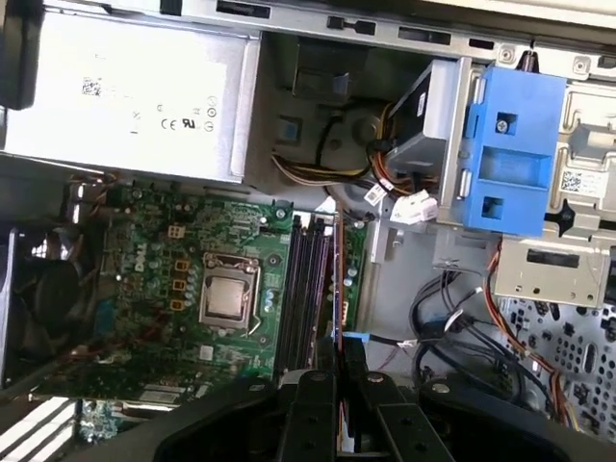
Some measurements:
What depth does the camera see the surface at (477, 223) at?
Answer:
7.6 inches.
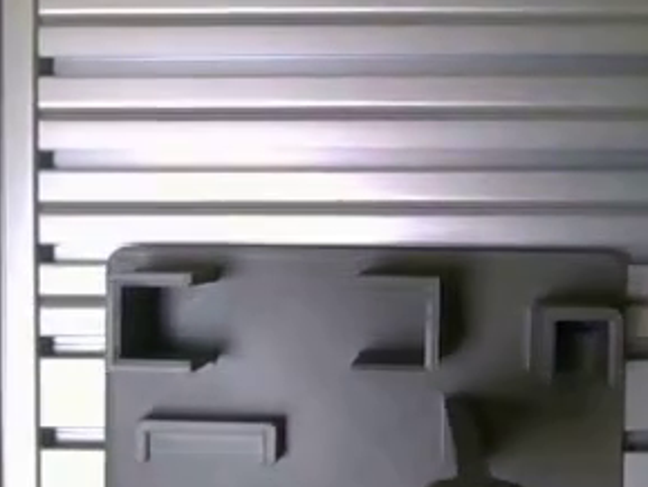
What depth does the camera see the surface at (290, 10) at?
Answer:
14.9 inches.
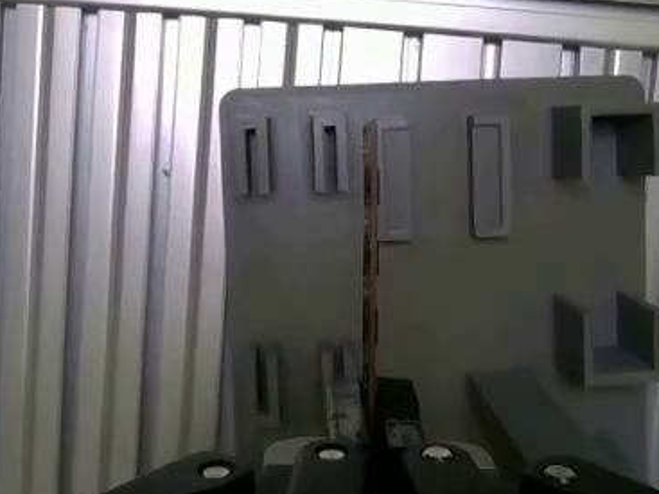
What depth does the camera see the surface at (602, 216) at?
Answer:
13.8 inches.
